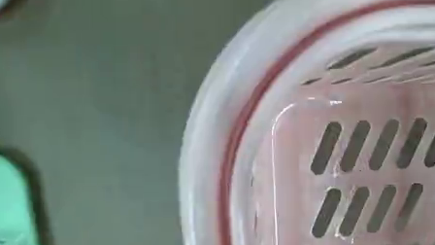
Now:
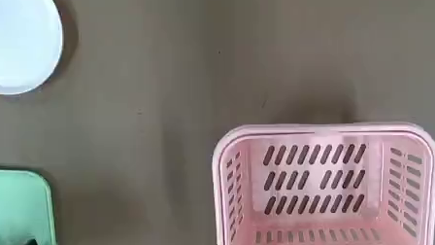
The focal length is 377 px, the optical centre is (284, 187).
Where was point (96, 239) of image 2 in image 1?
out of view
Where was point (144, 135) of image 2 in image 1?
[159, 97]
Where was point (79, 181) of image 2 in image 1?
[66, 170]
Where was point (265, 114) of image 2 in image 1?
hidden
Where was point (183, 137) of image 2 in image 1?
hidden
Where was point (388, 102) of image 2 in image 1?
out of view
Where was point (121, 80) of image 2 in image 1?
out of view
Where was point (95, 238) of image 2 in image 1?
out of view
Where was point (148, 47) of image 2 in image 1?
out of view
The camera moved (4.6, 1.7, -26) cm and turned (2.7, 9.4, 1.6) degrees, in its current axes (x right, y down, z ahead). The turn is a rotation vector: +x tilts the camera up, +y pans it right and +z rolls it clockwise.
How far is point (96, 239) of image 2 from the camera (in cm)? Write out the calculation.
Match in image 1: out of view, so can't triangulate
Estimated depth ≈ 63.0 cm
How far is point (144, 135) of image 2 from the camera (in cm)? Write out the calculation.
Match in image 1: (159, 97)
Lens distortion: small
Without the rotation = (159, 97) rotated by (-2.7, -9.4, -1.6) degrees = (85, 114)
Shift in x = 85 - 144 = -59 px
Pixels from centre = 85 - 284 = -199 px
Depth = (focal length × move right - pixels from centre × move ahead) / shift = (377 × 4.6 - (-199) × (-26)) / (-59) = (1734.2 - 5174) / (-59) = -3439.8 / (-59) = 58.3 cm
